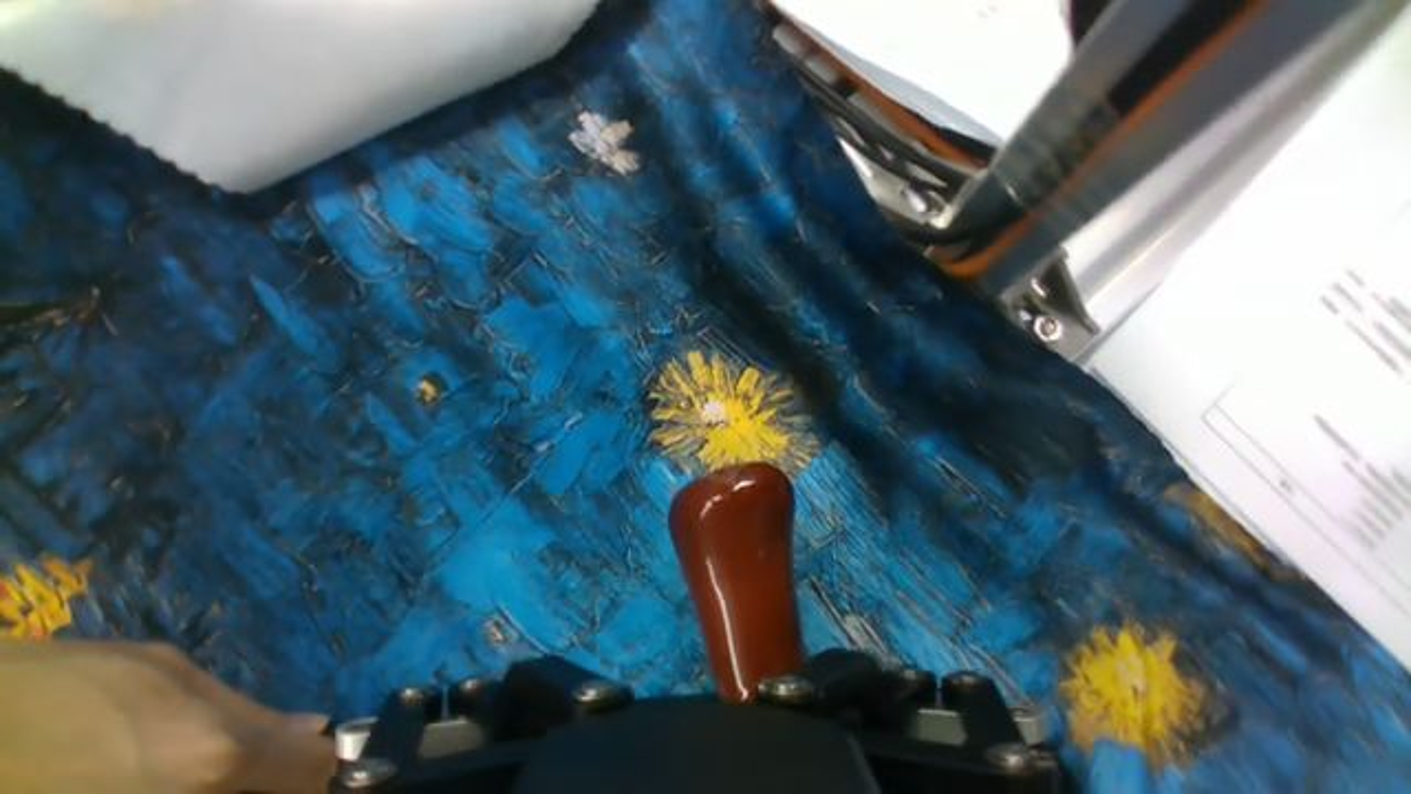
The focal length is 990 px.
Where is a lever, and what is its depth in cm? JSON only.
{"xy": [733, 510], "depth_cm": 30.8}
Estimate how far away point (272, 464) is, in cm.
35.9
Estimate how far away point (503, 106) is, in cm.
37.5
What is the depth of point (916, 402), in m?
0.355
